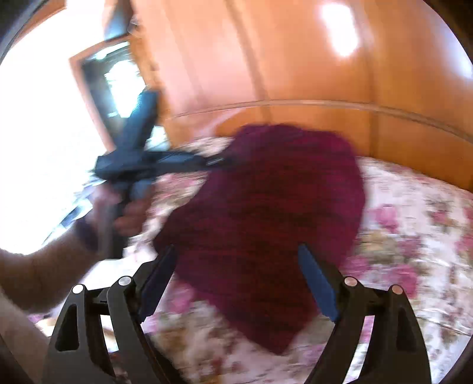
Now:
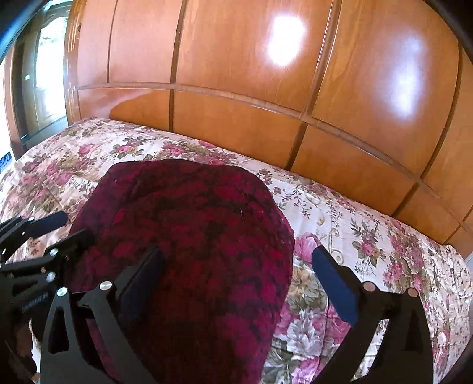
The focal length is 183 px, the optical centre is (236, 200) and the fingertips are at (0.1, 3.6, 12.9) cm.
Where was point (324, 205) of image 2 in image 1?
[401, 181]
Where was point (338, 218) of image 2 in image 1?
[413, 191]
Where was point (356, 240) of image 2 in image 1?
[429, 209]
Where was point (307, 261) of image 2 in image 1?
[383, 225]
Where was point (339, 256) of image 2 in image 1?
[415, 222]
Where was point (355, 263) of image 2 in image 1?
[427, 229]
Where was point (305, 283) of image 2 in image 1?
[381, 242]
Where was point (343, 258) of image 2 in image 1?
[416, 224]
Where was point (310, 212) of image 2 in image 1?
[388, 187]
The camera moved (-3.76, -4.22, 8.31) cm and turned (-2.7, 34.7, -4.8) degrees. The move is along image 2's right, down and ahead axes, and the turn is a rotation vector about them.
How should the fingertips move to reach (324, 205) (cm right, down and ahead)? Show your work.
In image 1: (401, 181)
Lens distortion: too large to triangulate
Depth by eye ~ 33.3 cm
Right of the camera ~ 17.5 cm
Down from the camera ~ 1.0 cm
Offset = (right, down, depth) - fingertips = (17.5, 1.0, 33.3) - (0.1, 3.6, 12.9) = (17.4, -2.6, 20.4) cm
Between the fingers? no
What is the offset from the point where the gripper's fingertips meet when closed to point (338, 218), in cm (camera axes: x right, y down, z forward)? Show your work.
In image 1: (413, 191)
Lens distortion: too large to triangulate
Depth by eye ~ 31.1 cm
Right of the camera ~ 19.6 cm
Down from the camera ~ 3.4 cm
Offset = (right, down, depth) - fingertips = (19.6, 3.4, 31.1) - (0.1, 3.6, 12.9) = (19.5, -0.2, 18.2) cm
Between the fingers? no
